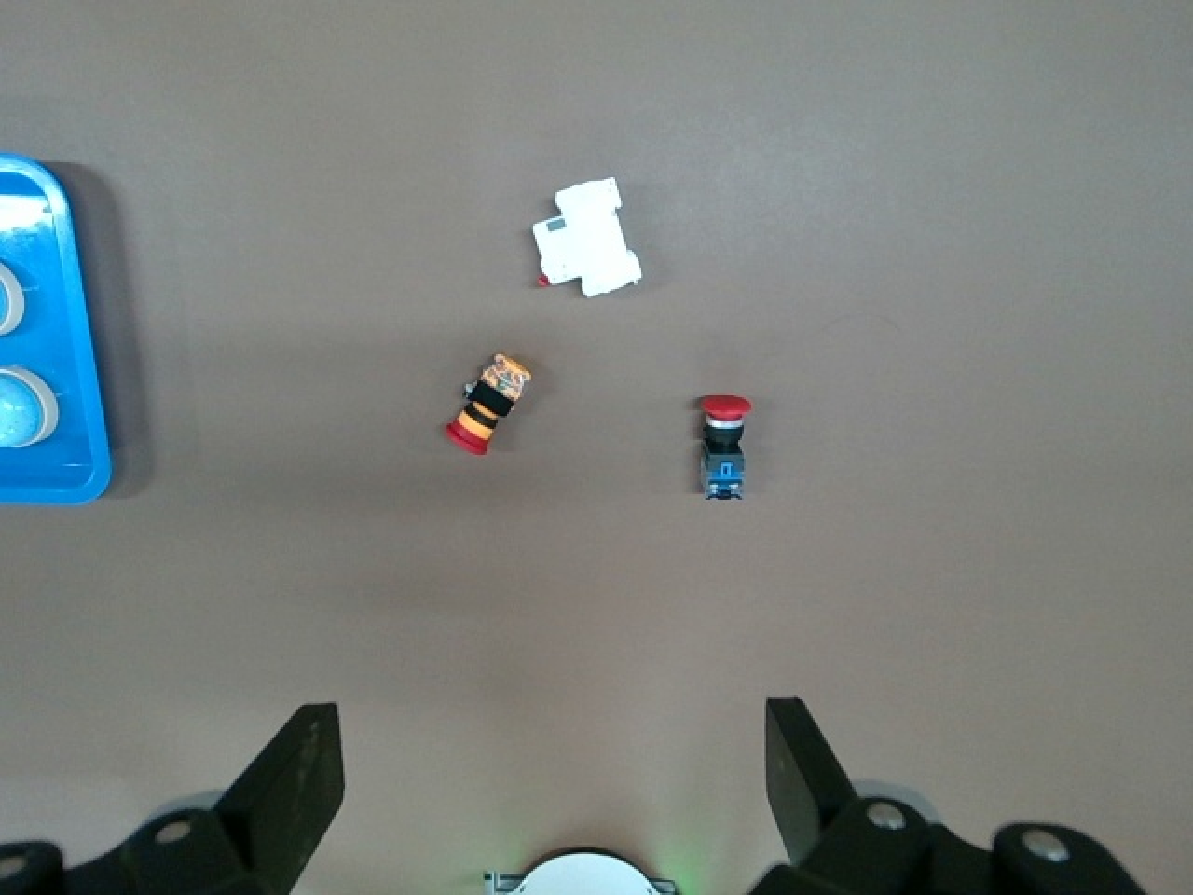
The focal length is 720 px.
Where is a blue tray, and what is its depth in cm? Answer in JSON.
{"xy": [64, 467], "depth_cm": 59.4}
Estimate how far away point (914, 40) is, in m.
0.511
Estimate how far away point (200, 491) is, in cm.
60.6
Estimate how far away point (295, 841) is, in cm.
12.6
